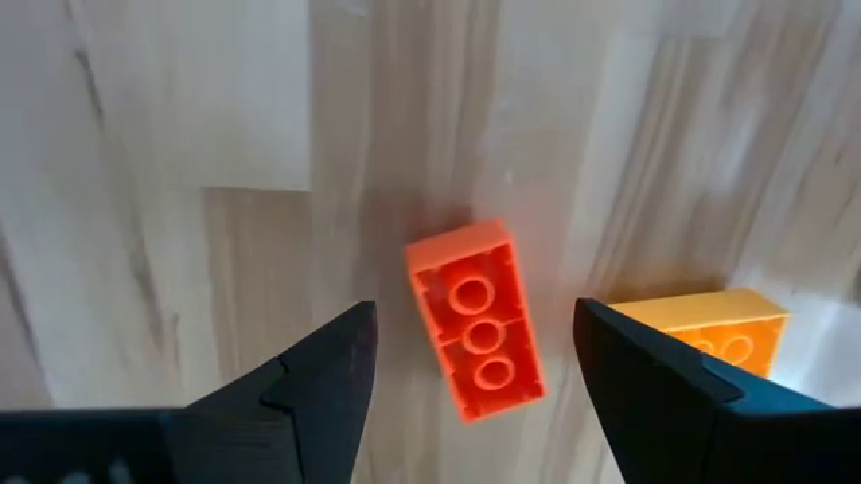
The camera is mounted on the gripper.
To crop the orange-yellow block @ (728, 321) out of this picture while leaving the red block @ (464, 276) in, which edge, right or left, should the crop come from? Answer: right
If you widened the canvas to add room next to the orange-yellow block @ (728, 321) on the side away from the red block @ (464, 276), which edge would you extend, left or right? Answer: right
